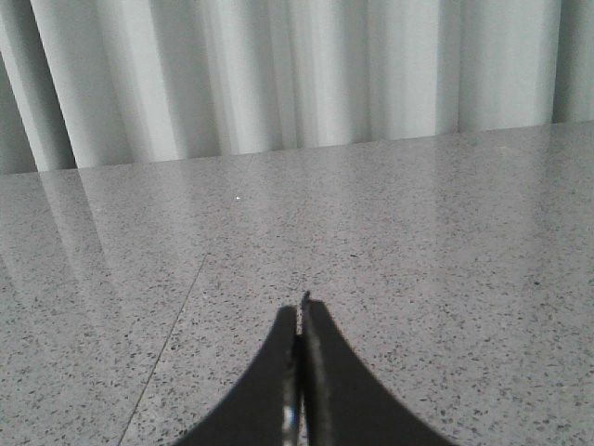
Estimate depth: pixel (571, 120).
1) 699mm 2) 414mm 3) 1179mm
1)
Not the pixel distance, the real one: how far is pixel (280, 137) from pixel (287, 72)?
1) 99mm 2) 40mm 3) 63mm
1)
Hey, which is nearer the camera, pixel (561, 178) or pixel (344, 405)?
1) pixel (561, 178) 2) pixel (344, 405)
2)
